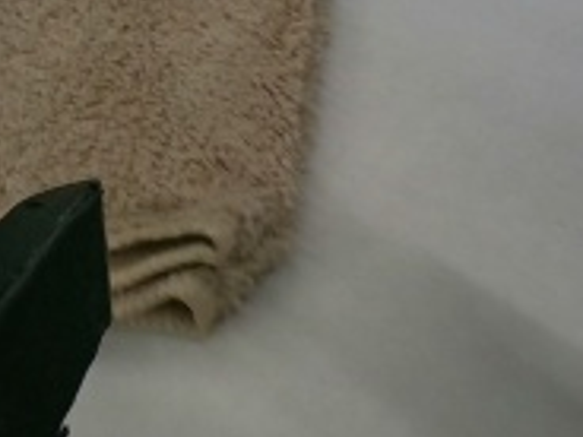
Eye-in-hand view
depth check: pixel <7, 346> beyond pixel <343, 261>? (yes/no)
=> No.
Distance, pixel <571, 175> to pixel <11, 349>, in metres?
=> ~0.120 m
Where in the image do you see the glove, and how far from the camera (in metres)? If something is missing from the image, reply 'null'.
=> null
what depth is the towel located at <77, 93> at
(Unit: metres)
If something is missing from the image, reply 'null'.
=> The towel located at <77, 93> sits about 0.165 m away.
